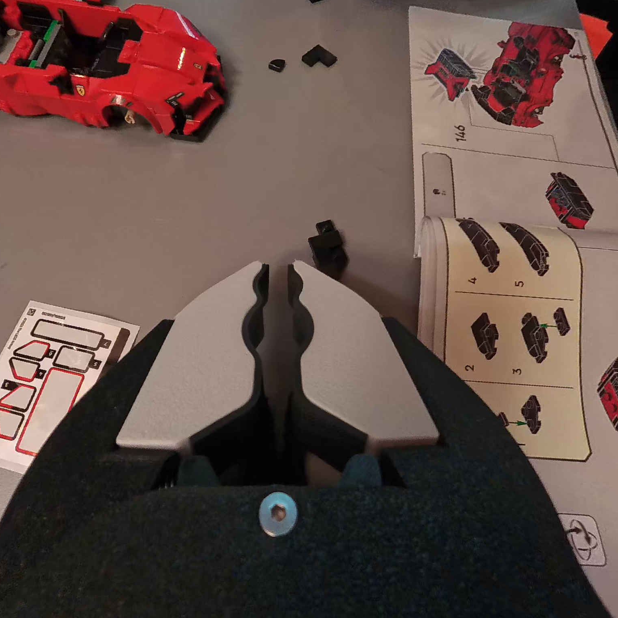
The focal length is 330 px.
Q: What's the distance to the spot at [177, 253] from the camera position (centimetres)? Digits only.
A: 15.6
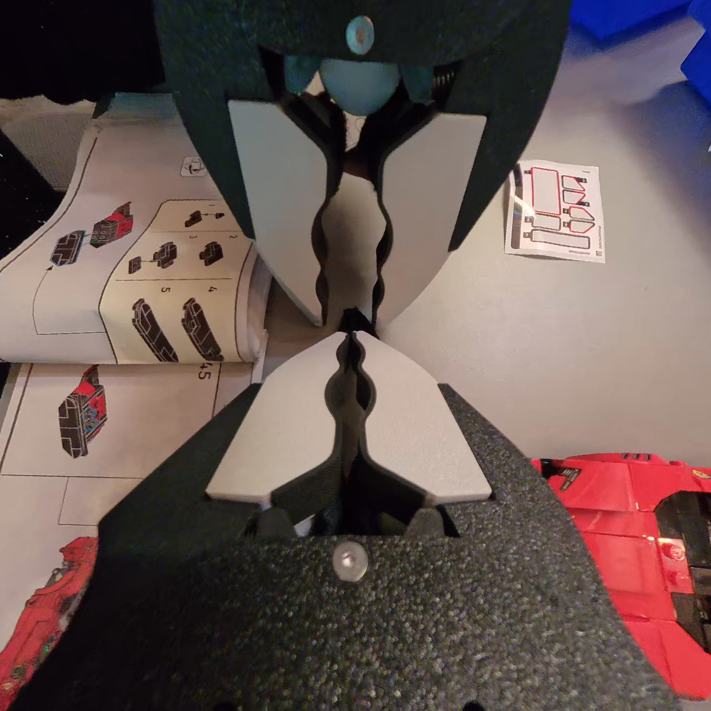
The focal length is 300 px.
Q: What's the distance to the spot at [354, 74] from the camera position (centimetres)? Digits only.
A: 8.3
